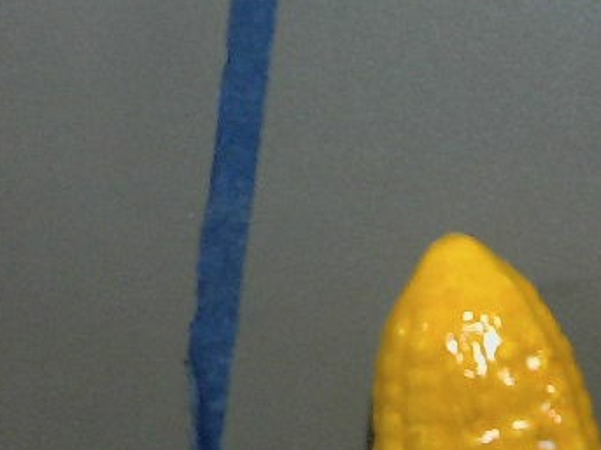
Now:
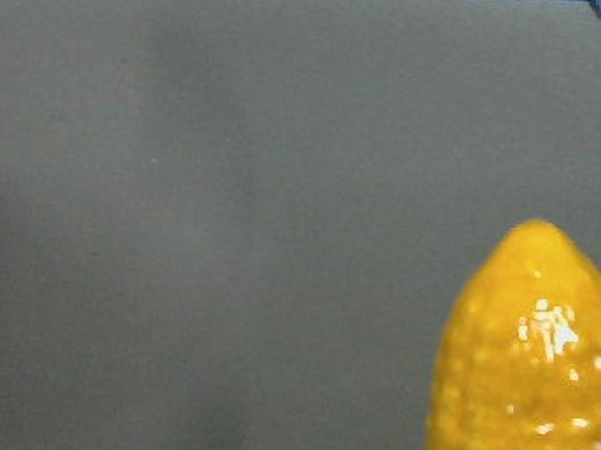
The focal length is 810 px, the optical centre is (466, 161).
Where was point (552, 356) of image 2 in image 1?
moved
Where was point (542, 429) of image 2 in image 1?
moved
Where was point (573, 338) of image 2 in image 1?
moved
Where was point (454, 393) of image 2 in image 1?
moved
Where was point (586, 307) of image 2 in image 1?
moved
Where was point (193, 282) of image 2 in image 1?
out of view
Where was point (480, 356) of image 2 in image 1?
moved
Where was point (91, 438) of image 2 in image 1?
out of view
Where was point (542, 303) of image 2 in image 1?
moved
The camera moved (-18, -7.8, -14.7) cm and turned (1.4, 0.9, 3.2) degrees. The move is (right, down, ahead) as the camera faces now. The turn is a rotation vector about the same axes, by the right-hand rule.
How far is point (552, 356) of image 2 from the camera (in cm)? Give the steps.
In image 1: it moved, so can't triangulate
Depth by eye ≈ 13.8 cm
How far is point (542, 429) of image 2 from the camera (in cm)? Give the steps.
In image 1: it moved, so can't triangulate
Depth by eye ≈ 13.4 cm
